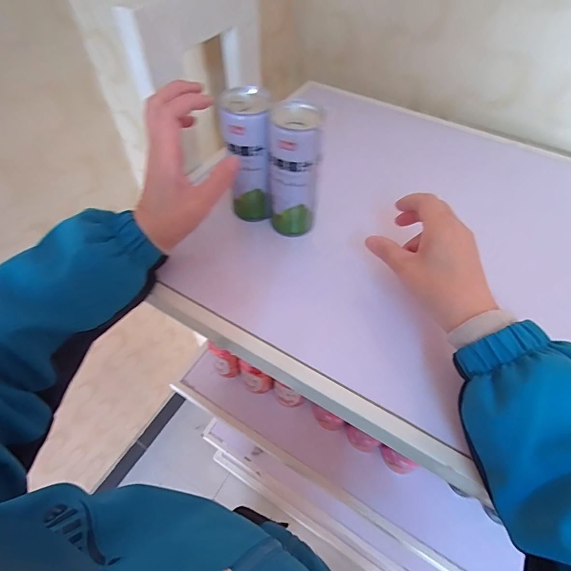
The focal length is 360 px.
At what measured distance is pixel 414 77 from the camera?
1.930 ft

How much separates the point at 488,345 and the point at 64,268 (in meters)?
0.337

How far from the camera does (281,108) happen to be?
327 millimetres

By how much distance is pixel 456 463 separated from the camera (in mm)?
271

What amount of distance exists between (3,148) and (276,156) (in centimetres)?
43.4

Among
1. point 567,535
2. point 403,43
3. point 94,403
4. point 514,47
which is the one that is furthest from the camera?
point 94,403

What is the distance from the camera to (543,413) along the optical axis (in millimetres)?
218

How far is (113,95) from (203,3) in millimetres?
319

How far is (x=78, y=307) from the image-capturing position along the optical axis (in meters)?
0.311

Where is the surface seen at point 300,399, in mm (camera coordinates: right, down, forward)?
(28, 206, 653)

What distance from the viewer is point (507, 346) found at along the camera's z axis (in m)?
0.243

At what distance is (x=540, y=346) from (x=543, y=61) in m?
0.477

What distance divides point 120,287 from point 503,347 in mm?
308

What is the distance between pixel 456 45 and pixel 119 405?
1167 millimetres

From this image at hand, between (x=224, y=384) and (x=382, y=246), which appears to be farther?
(x=224, y=384)

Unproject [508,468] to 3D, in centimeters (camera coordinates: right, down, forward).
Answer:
(14.2, 11.6, 22.8)

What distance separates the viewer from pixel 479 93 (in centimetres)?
56.5

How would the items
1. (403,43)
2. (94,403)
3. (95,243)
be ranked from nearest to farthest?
(95,243)
(403,43)
(94,403)

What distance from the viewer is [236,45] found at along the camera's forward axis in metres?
0.450

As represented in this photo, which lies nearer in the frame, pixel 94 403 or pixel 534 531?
pixel 534 531

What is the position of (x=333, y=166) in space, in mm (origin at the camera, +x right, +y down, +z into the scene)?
(91, -226, 687)

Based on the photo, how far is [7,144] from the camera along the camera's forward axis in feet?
1.671

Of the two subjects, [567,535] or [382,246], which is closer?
[567,535]
